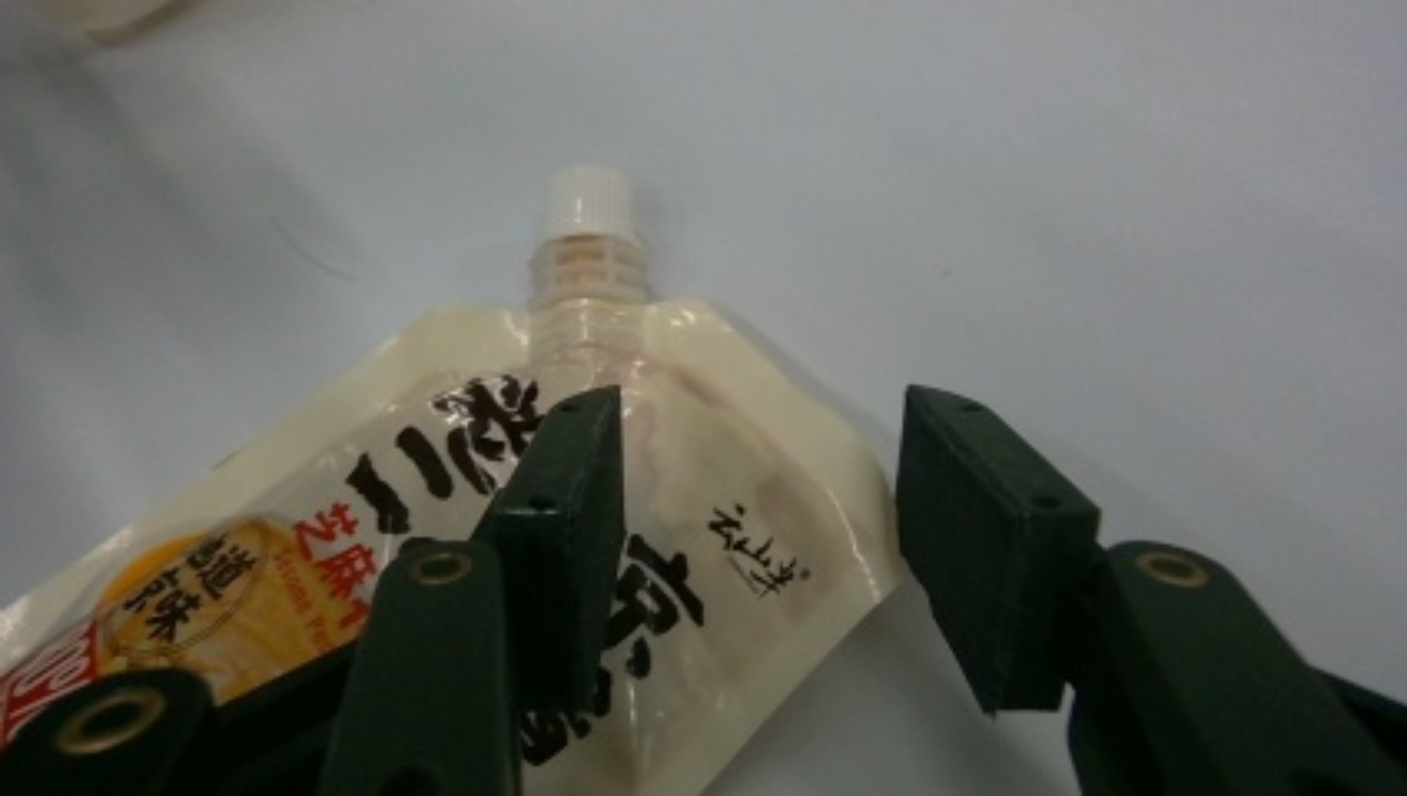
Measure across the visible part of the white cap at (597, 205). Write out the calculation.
True size ≈ 1.7 cm
Opposite edges: (548, 202), (630, 207)
Size in pixels = √((630 − 548)² + (207 − 202)²) = 82 px
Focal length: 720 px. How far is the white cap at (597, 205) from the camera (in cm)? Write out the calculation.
Distance from the camera = focal length × true size / size in pixels = 720 × 1.7 / 82 = 14.9 cm
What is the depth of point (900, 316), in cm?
13.1
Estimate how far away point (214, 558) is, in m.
0.11
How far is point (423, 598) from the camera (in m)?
0.06
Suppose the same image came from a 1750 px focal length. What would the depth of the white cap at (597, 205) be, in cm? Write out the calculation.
Distance from the camera = focal length × true size / size in pixels = 1750 × 1.7 / 82 = 36.3 cm
